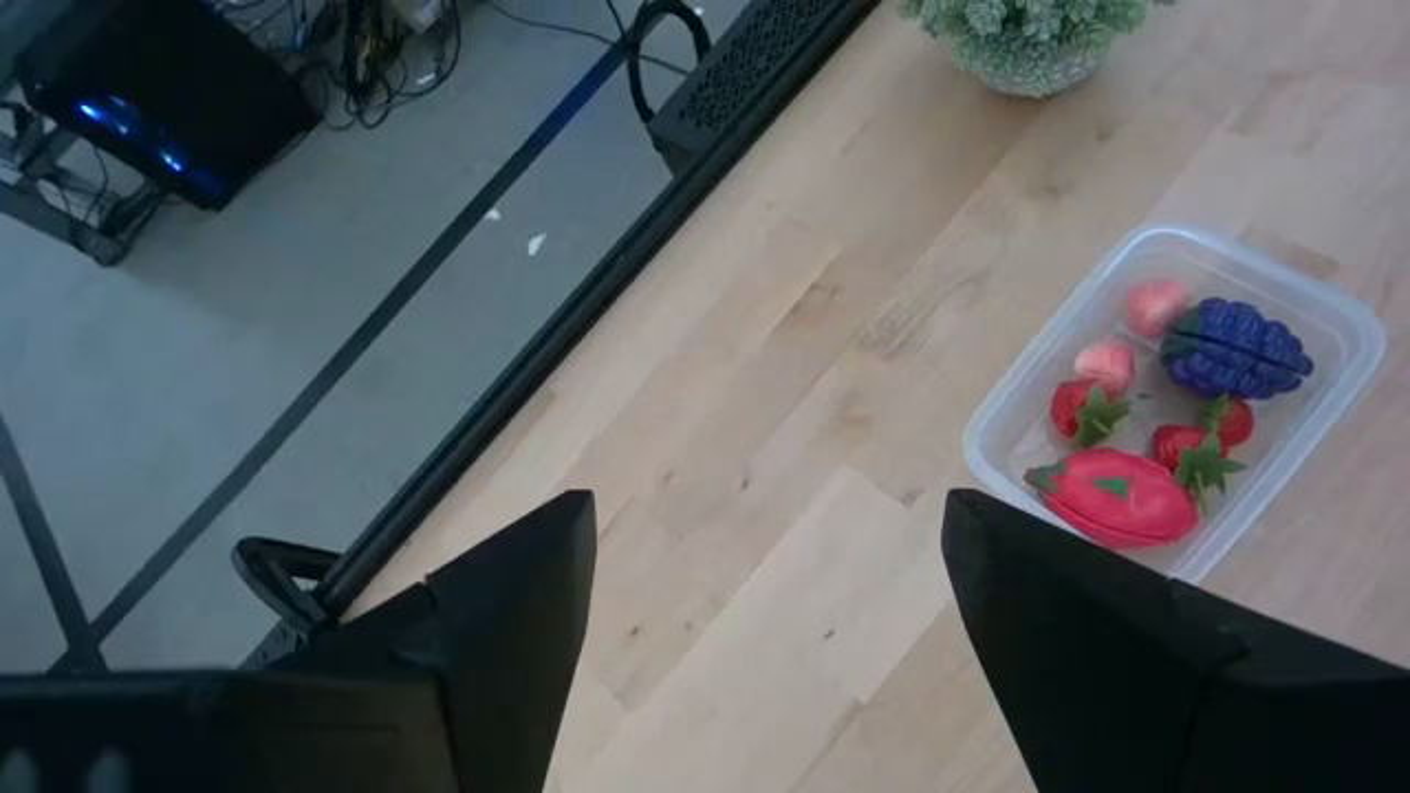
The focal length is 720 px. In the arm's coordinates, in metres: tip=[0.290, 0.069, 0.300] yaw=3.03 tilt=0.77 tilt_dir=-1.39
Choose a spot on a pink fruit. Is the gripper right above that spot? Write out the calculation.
Pink fruit: pixel (1157, 300)
Where the gripper would land: (884, 642)
Gap right in the image ≈ 0.159 m
Gap up in the image ≈ 0.168 m
Image right, in the arm's axes = (cos(yaw), sin(yaw)) = (cos(3.03), sin(3.03)) = (-0.994, 0.111)
Image up, in the arm's axes = (-sin(yaw), cos(yaw)) = (-0.111, -0.994)
Move = gap right × image right + gap up × image up = 0.159 × (-0.994, 0.111) + 0.168 × (-0.111, -0.994) = (-0.177, -0.149) m
Target = tip + move = (0.290, 0.069) + (-0.177, -0.149) = (0.113, -0.080) m
Length of the move = √((-0.177)² + (-0.149)²) = 0.231 m
Lined up (within 0.02 m)? 0.231 ≥ 0.02, so no
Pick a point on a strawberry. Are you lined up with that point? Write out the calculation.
Strawberry: pixel (1089, 406)
Where the gripper would land: (884, 642)
Gap right in the image ≈ 0.114 m
Gap up in the image ≈ 0.110 m
Image right, in the arm's axes = (cos(yaw), sin(yaw)) = (cos(3.03), sin(3.03)) = (-0.994, 0.111)
Image up, in the arm's axes = (-sin(yaw), cos(yaw)) = (-0.111, -0.994)
Move = gap right × image right + gap up × image up = 0.114 × (-0.994, 0.111) + 0.110 × (-0.111, -0.994) = (-0.126, -0.097) m
Target = tip + move = (0.290, 0.069) + (-0.126, -0.097) = (0.164, -0.028) m
Length of the move = √((-0.126)² + (-0.097)²) = 0.159 m
Lined up (within 0.02 m)? 0.159 ≥ 0.02, so no
